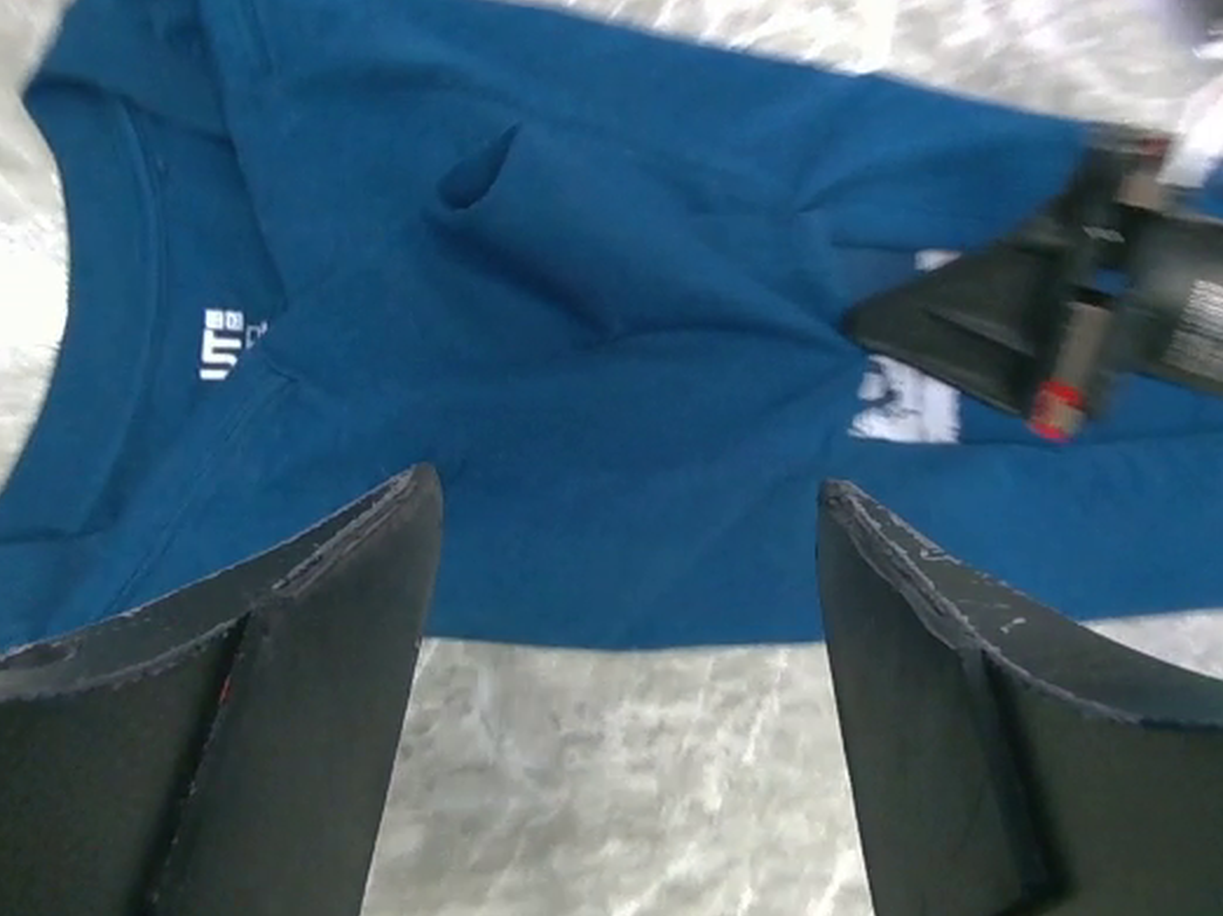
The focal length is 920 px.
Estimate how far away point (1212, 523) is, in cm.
49.2
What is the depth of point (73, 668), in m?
0.071
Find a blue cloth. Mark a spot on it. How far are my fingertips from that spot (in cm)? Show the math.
Where the fingertips would meet: at (625, 497), depth ≈ 14.9 cm
Blue cloth: at (549, 254), depth ≈ 31.0 cm
Ahead = object depth - fingertip depth = 31.0 - 14.9 = 16.1 cm
Right of the fingertips ≈ -3.2 cm
Down from the fingertips ≈ -6.3 cm
Total distance = √(ahead² + right² + down²) = √(16.1² + (-3.2)² + (-6.3)²) = 17.6 cm
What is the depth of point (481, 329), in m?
0.320
